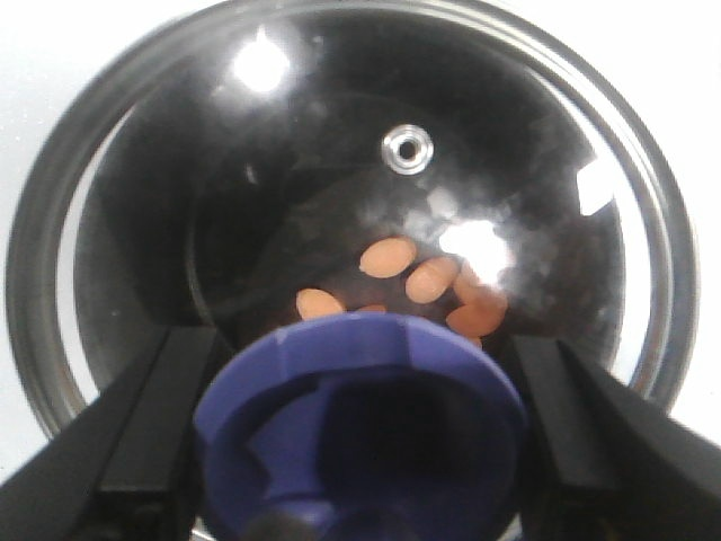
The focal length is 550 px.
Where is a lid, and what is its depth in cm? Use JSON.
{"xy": [221, 180], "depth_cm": 24.8}
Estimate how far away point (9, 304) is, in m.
0.183
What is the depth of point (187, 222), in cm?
26.3
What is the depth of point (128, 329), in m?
0.220
